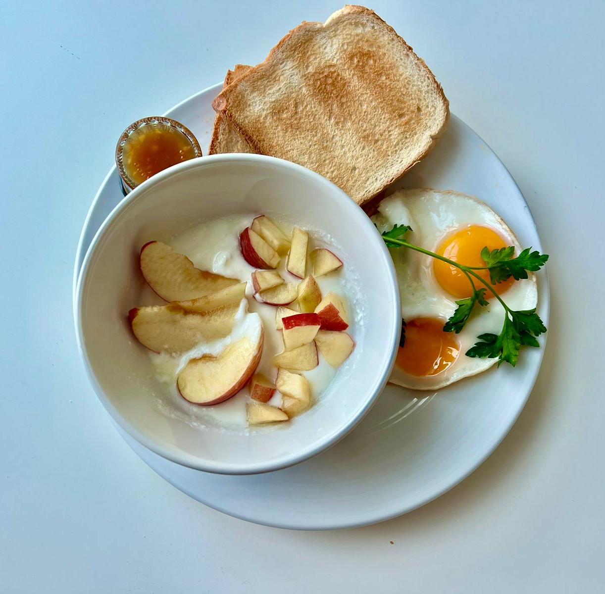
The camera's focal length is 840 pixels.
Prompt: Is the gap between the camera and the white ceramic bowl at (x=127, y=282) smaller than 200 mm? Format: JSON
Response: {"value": false}

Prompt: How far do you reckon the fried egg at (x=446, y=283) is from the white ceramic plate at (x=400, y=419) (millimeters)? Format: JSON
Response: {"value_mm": 80}

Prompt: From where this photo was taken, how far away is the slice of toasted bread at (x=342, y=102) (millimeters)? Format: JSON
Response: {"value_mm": 483}

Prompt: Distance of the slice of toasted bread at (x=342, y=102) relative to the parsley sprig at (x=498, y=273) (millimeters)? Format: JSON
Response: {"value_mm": 133}

